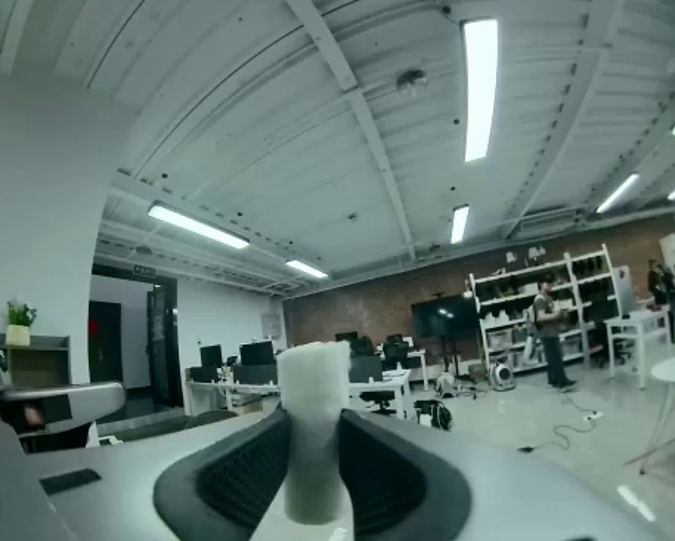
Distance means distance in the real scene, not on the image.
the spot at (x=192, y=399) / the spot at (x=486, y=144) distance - 15.6 feet.
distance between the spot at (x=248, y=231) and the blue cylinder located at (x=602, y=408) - No blue cylinder visible.
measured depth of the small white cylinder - 0.3 feet.
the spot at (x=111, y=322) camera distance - 8.0 feet.
